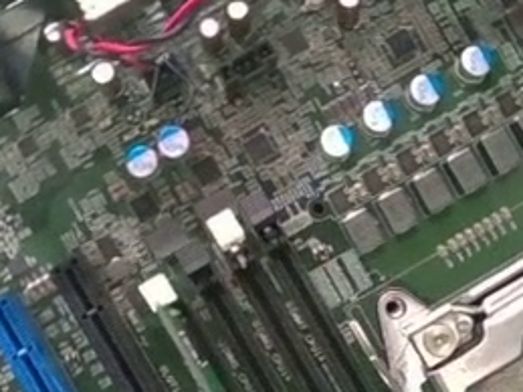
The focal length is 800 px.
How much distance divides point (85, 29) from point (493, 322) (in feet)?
0.420

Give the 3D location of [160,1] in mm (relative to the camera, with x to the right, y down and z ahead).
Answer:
(-26, -50, 214)

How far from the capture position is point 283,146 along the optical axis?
0.212 m

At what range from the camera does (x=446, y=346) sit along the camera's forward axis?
0.655 feet

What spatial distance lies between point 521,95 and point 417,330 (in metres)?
0.068

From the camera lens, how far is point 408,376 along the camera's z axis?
0.204m

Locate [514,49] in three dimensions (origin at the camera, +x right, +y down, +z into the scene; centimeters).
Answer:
(6.7, -3.8, 21.4)

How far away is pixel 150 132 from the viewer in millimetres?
213

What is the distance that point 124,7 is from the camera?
0.671 ft

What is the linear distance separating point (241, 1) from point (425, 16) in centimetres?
4.9

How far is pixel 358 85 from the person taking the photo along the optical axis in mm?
213

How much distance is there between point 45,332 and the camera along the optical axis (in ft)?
0.684

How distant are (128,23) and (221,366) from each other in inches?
3.64

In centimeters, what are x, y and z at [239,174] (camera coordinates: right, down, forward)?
(-0.6, -0.5, 21.1)

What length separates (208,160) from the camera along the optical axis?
0.692 ft

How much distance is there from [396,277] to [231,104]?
2.48 inches

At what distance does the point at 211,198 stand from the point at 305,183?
0.084ft

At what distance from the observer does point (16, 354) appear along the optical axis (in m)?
0.197
